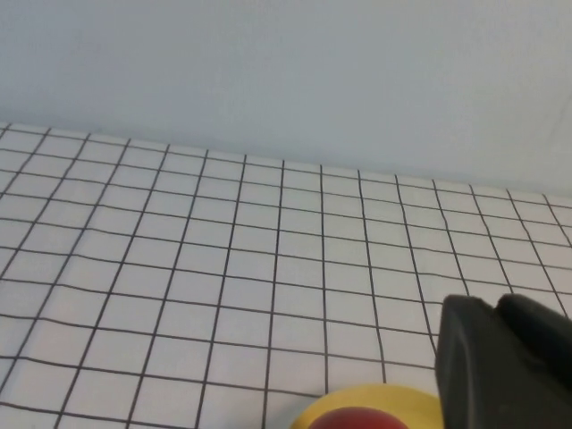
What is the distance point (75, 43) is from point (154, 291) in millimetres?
318

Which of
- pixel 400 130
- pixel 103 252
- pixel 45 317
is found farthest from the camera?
pixel 400 130

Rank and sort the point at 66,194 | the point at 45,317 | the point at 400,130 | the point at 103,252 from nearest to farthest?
the point at 45,317 → the point at 103,252 → the point at 66,194 → the point at 400,130

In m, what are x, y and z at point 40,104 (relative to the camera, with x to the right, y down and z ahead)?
(-0.298, -0.145, 0.671)

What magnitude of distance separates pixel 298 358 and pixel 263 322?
4.8 cm

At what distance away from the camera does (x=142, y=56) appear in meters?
0.62

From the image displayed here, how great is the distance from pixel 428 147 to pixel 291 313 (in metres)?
0.30

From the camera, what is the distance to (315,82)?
0.63 metres

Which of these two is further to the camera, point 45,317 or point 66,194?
point 66,194

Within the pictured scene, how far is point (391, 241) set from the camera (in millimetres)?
584

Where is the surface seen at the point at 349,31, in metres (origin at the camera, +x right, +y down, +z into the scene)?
(0.073, -0.205, 0.586)

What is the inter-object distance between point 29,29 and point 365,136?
40.5 centimetres

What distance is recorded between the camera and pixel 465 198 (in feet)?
2.18

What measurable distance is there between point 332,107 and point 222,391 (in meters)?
0.36

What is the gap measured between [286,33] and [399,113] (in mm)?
163

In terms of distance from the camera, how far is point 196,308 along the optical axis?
482 millimetres

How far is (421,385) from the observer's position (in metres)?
0.44

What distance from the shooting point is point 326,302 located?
19.95 inches

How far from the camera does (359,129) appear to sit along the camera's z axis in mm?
661

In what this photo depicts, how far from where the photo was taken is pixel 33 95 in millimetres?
665

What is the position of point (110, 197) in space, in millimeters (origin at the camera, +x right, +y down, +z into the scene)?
(-188, -27, 594)

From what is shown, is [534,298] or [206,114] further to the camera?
[206,114]

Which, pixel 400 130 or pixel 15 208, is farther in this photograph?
pixel 400 130
